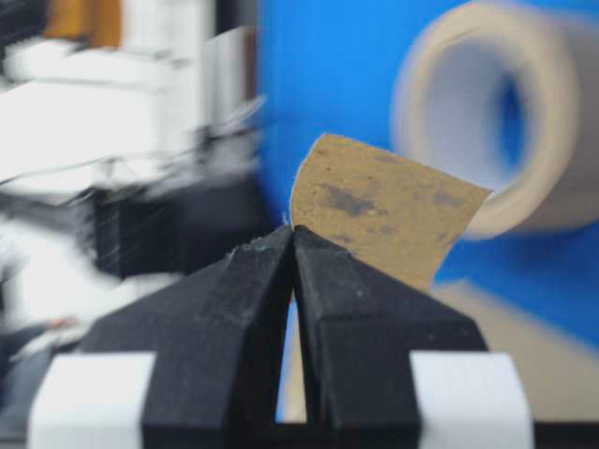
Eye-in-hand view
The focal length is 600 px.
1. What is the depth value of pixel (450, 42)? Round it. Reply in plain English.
The camera is separated from pixel (450, 42) by 0.26 metres.
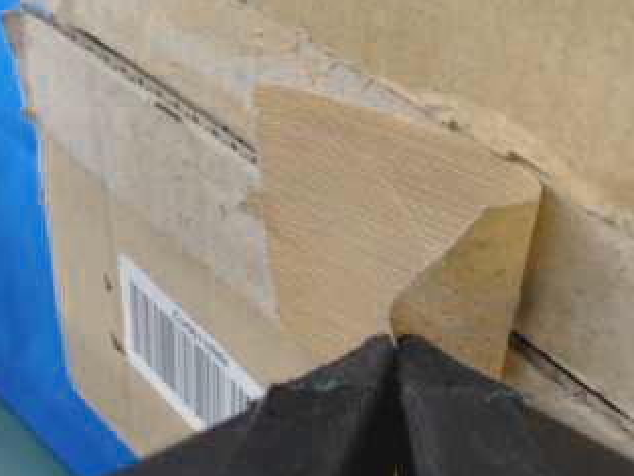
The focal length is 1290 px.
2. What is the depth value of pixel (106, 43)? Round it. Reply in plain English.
The camera is separated from pixel (106, 43) by 0.27 metres.
